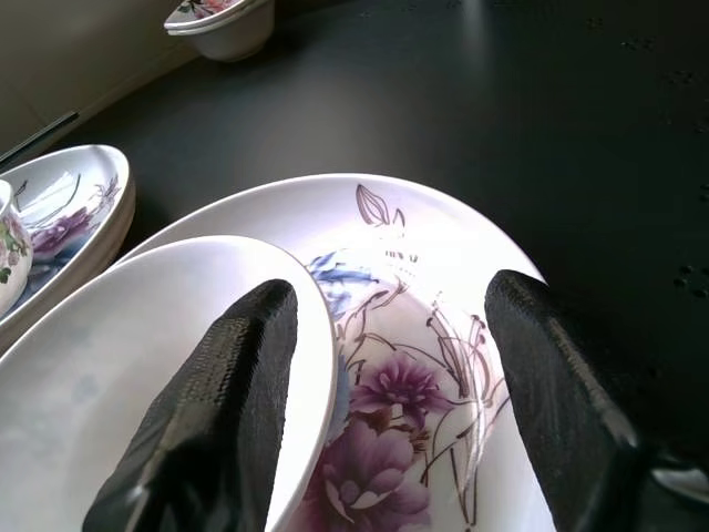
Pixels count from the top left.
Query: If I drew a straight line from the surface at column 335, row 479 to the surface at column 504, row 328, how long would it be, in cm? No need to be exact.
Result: 8cm
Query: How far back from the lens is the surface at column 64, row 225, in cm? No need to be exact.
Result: 31cm
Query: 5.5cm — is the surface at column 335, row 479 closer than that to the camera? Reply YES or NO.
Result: NO
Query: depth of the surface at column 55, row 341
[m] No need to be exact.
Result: 0.17m
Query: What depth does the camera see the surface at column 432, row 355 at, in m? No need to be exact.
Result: 0.16m
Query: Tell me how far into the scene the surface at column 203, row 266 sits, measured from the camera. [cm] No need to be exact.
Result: 18cm
